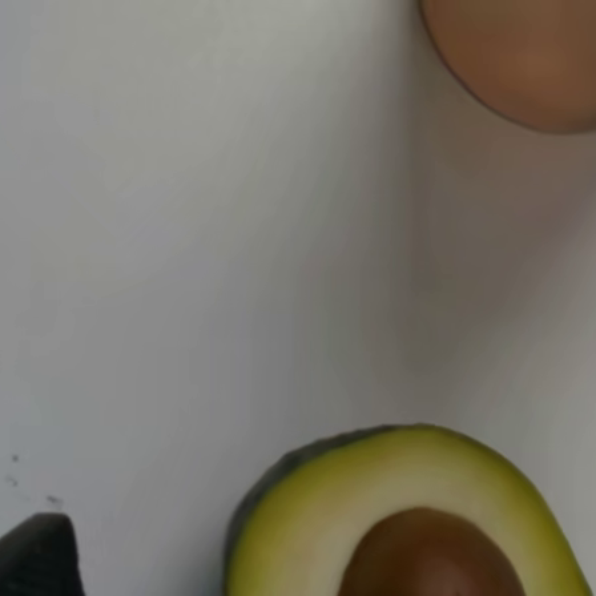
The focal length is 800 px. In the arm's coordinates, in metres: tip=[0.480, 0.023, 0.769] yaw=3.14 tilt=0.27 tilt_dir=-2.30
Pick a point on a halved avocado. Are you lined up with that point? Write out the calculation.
Halved avocado: pixel (411, 534)
Going straight down, the gripper lands at: (389, 509)
Error right in the picture ≈ 0.003 m
Error up in the picture ≈ -0.004 m
Picture right, in the arm's axes = (cos(yaw), sin(yaw)) = (cos(3.14), sin(3.14)) = (-1.000, 0.002)
Picture up, in the arm's axes = (-sin(yaw), cos(yaw)) = (-0.002, -1.000)
Move = error right · picture right + error up · picture up = 0.003 · (-1.000, 0.002) + (-0.004) · (-0.002, -1.000) = (-0.003, 0.004) m
Goal = tip + move = (0.480, 0.023) + (-0.003, 0.004) = (0.477, 0.027) m
Length of the move = √((-0.003)² + 0.004²) = 0.005 m
Lined up (within 0.02 m)? 0.005 < 0.02, so yes
